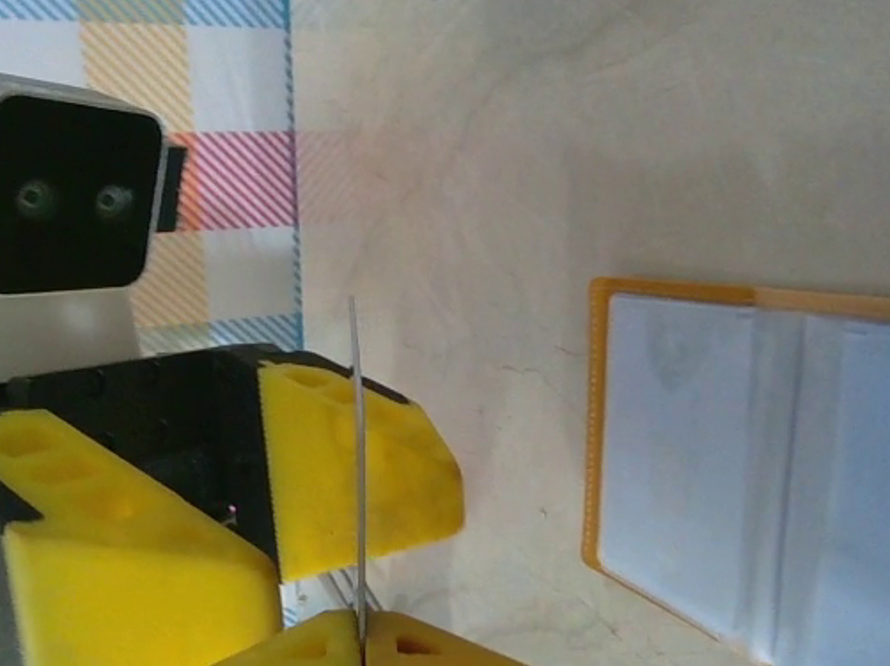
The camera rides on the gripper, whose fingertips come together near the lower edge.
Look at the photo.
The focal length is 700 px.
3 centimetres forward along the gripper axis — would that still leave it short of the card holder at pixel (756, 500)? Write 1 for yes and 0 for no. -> 1
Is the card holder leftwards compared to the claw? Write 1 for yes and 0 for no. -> 0
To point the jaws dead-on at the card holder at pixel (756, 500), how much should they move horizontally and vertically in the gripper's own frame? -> 10.4 centimetres right, 3.4 centimetres down
